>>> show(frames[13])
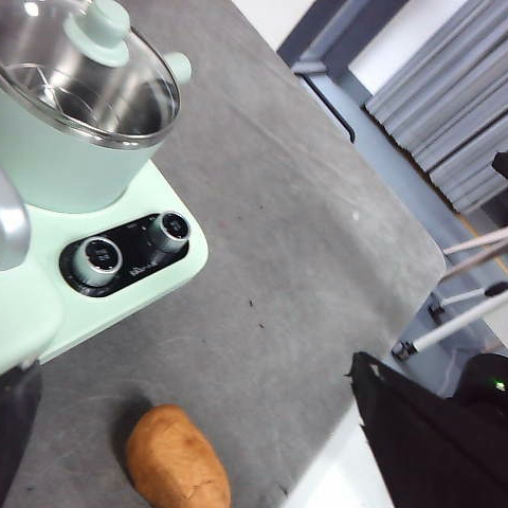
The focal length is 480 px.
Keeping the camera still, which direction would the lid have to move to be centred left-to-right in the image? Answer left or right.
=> right
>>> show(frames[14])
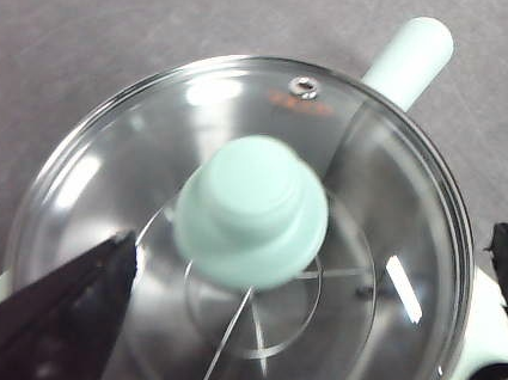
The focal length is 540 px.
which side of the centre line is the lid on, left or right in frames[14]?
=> right
